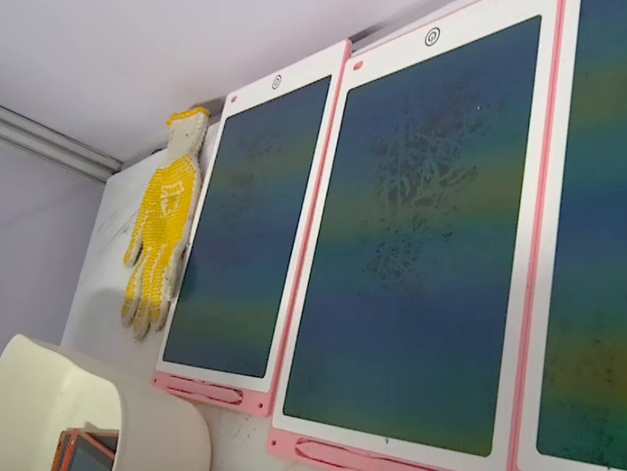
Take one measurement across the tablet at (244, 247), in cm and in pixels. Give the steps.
True span ≈ 28.7 cm
Opposite edges: (210, 403), (284, 68)
Span in pixels = √((284 − 210)² + (403 − 68)²) = 343 px
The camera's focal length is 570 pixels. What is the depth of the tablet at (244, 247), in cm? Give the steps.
Distance from the camera = focal length × true span ÷ span in pixels = 570 × 28.7 ÷ 343 = 47.7 cm
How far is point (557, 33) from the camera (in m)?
0.320
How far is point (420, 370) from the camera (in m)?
0.316
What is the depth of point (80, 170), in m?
0.814
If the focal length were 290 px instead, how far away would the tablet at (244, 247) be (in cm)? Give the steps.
Distance from the camera = focal length × true span ÷ span in pixels = 290 × 28.7 ÷ 343 = 24.3 cm
